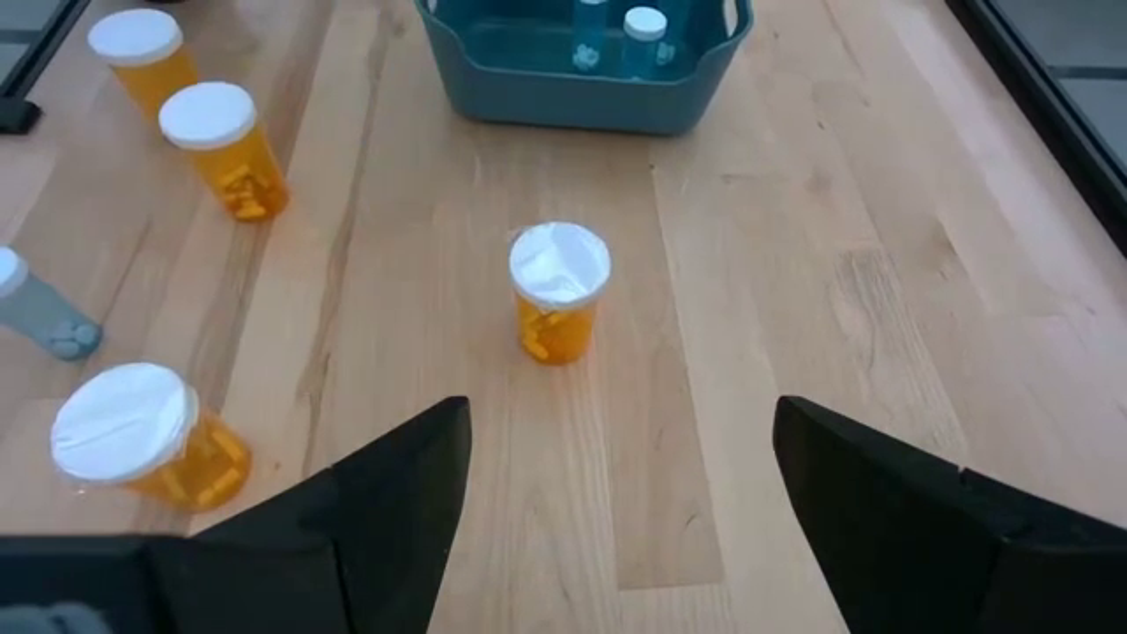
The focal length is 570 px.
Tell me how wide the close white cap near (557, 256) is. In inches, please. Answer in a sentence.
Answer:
Width-wise, the close white cap near (557, 256) comes in at 1.7 inches.
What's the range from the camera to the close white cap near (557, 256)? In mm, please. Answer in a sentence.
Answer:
The close white cap near (557, 256) appears at a camera distance of 253 millimetres.
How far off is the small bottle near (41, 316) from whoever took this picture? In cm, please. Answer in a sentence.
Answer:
The small bottle near (41, 316) sits 26.0 centimetres from the camera.
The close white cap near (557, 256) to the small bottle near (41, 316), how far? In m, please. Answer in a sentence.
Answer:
The vector from the close white cap near (557, 256) to the small bottle near (41, 316) has a length of 0.240 metres.
